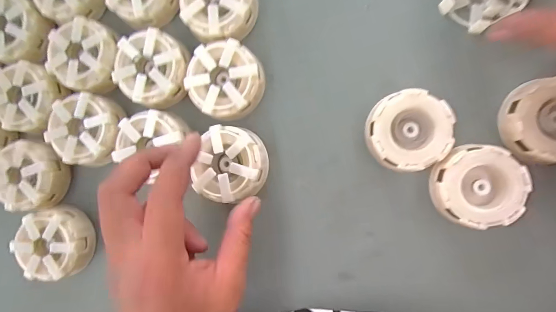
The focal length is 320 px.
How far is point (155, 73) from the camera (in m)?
0.255
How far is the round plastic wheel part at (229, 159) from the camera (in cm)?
25.5
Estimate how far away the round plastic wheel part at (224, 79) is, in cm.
26.2
